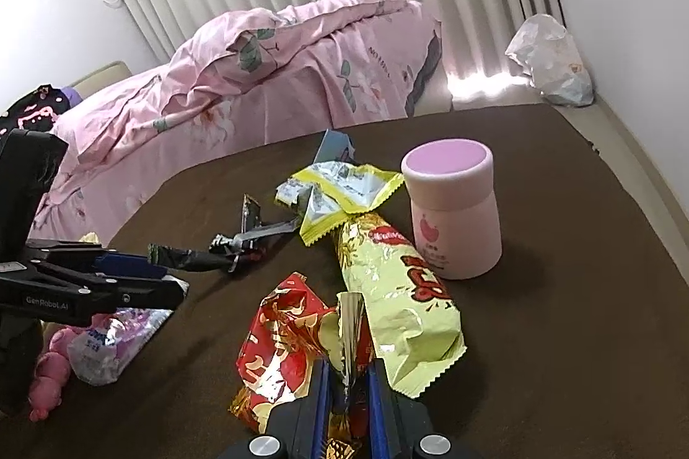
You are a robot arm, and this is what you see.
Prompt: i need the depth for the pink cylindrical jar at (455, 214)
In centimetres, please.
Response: 18.9 cm

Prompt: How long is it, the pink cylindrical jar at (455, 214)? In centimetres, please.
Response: 8.0 cm

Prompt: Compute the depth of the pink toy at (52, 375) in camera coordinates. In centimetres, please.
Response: 21.9 cm

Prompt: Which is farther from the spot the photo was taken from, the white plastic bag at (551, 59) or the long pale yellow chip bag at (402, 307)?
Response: the white plastic bag

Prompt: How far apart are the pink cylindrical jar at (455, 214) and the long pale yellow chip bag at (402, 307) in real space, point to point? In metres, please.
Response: 0.059 m

